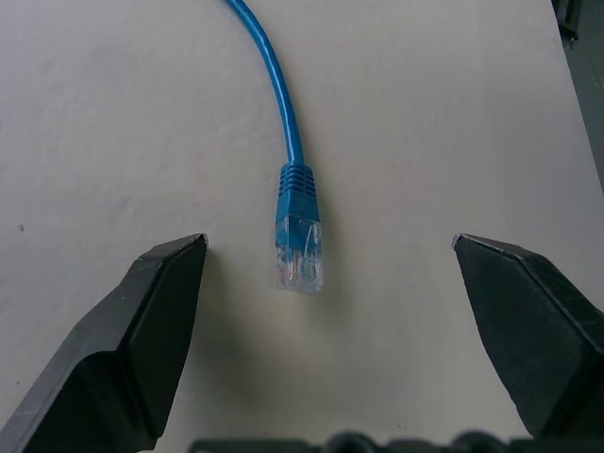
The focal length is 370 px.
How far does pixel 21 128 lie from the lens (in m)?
0.095

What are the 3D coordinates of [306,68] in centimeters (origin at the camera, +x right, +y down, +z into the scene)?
(0.1, -5.9, 13.6)

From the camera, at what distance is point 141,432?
0.225 ft

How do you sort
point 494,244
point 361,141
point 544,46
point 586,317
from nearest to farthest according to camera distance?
point 586,317 → point 494,244 → point 361,141 → point 544,46

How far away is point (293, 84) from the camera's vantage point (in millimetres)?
131

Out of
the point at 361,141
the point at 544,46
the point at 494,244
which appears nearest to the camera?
the point at 494,244

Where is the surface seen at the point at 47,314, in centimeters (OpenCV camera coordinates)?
(-5.8, 2.0, 8.4)

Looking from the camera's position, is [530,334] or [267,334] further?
[267,334]

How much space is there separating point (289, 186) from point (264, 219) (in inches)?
0.51

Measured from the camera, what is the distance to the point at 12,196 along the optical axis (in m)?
0.090

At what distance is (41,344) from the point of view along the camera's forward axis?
0.268 feet

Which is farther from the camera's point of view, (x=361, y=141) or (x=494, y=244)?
(x=361, y=141)

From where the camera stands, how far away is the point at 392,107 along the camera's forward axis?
0.153 metres

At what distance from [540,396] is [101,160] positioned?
0.378ft

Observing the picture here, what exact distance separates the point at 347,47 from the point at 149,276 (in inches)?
4.89

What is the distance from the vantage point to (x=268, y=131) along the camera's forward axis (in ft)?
0.395

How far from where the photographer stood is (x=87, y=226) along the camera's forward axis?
3.67 inches

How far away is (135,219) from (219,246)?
0.023 m

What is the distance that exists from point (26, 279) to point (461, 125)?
0.169 metres

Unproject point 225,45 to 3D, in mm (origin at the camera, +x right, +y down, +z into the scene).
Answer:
(-26, -61, 123)

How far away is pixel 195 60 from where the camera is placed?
117 mm

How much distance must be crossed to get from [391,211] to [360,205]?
13mm
